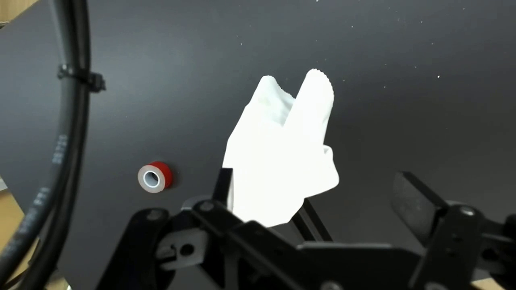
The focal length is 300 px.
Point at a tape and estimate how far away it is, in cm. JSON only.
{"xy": [155, 173], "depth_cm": 53.1}
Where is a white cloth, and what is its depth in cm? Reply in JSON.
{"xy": [278, 157], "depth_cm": 21.9}
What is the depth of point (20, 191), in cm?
61.5
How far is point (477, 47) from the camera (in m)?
0.385
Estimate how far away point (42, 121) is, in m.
0.555
